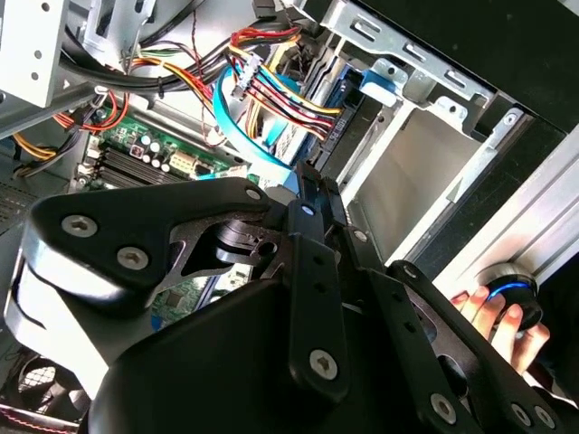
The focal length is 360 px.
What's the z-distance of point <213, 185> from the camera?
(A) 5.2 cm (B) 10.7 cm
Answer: B
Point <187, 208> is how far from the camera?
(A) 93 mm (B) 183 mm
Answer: A
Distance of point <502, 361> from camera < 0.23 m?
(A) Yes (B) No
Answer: A
